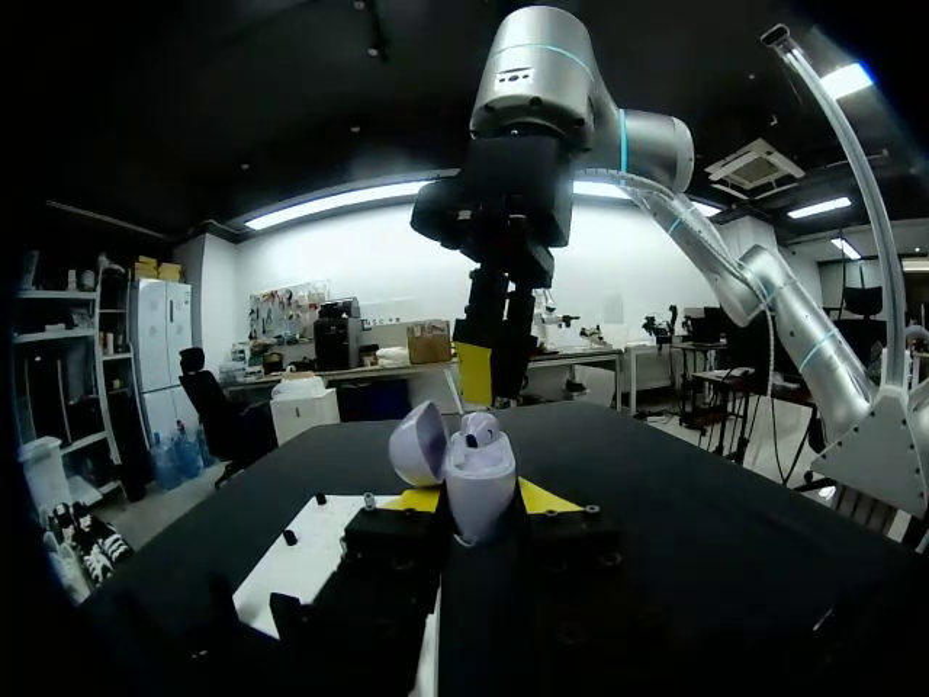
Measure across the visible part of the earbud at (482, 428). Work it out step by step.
Actual size ~ 1.4 cm
Endpoints: (462, 432), (498, 425)
Size in the image = sqrt((498 - 462)**2 + (432 - 425)**2) = 37 px
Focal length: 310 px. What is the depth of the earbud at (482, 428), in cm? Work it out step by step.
Depth = focal length * actual size / size in the image = 310 * 1.4 / 37 = 11.7 cm
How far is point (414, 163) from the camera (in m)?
2.556
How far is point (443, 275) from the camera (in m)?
3.035
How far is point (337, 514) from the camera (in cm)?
26.1
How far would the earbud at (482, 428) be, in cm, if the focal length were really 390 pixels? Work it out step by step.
Depth = focal length * actual size / size in the image = 390 * 1.4 / 37 = 14.8 cm
